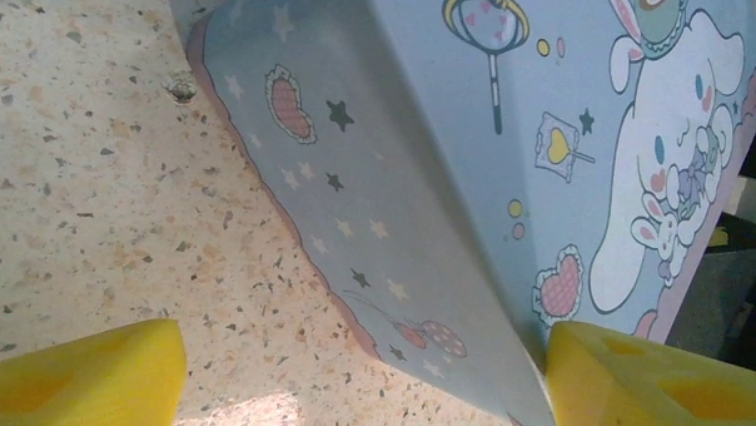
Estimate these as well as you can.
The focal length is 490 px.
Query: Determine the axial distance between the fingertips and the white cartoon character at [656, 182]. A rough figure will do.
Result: ~4 cm
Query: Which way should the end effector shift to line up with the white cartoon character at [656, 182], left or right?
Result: right
